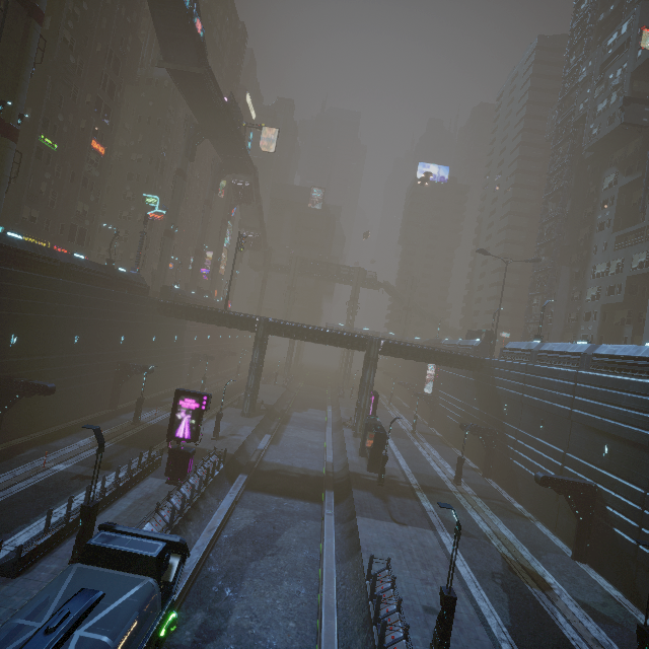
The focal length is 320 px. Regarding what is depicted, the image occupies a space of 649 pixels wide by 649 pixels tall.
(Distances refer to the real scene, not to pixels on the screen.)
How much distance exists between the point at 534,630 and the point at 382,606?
7131mm

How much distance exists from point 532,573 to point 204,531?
18587 millimetres

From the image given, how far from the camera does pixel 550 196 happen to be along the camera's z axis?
51.0 meters

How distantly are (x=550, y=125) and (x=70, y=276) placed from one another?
7314 cm

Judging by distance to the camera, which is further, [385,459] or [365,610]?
[385,459]

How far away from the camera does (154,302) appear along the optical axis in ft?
125

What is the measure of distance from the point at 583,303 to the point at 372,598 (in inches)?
1810

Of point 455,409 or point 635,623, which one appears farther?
point 455,409

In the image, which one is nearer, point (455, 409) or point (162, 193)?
point (455, 409)

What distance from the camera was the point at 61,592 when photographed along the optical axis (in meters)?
7.57

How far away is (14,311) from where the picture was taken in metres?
21.8

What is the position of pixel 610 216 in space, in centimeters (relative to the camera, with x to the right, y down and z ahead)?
(3647, -1375, 4131)

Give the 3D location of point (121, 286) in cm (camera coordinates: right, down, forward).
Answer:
(-2050, -383, 3272)

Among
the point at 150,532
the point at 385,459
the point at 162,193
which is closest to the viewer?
the point at 150,532

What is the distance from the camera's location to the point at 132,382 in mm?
36781

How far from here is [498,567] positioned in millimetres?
18453

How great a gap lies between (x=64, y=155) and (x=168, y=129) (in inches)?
789

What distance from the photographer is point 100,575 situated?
8594 millimetres

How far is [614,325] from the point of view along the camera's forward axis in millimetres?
39906

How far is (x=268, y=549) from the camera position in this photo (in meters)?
18.2

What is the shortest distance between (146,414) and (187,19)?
3874cm

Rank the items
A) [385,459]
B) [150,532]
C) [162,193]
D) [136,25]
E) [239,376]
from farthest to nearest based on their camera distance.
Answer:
[239,376], [162,193], [136,25], [385,459], [150,532]

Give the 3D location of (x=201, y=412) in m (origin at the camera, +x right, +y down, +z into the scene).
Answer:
(-8.05, 5.73, 21.20)
